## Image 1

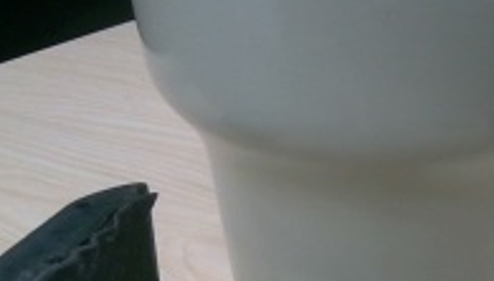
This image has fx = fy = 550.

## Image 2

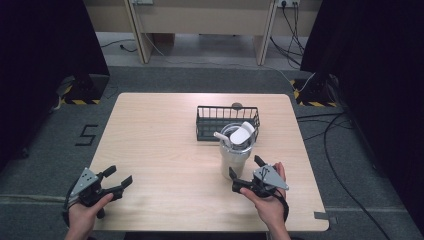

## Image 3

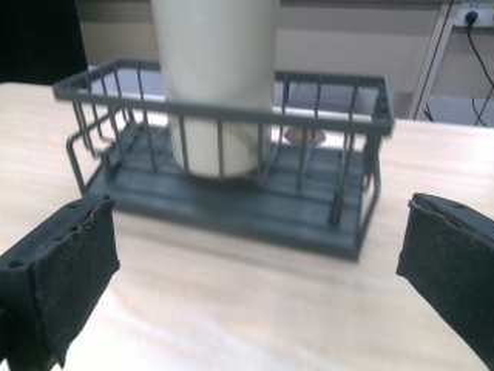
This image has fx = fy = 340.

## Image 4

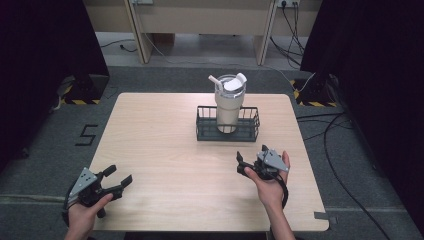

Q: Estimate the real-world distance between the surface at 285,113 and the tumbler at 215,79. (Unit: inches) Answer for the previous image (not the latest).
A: 1.9 inches
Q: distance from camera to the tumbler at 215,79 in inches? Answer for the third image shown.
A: 8.0 inches, roughly.
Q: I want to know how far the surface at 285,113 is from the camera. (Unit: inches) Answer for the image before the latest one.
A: Depth: 7.9 inches.
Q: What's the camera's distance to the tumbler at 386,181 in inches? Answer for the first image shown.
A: About 3.3 inches from the camera.
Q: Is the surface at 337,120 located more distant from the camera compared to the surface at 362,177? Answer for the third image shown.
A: No
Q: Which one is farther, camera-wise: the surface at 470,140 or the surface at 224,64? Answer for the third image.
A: The surface at 470,140 is deeper.
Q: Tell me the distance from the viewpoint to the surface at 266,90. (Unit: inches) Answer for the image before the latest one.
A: 8.8 inches.
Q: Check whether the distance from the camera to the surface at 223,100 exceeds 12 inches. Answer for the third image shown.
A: No
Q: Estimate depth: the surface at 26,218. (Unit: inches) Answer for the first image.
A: About 13.7 inches.
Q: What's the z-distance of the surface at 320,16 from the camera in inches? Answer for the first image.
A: 2.8 inches, roughly.
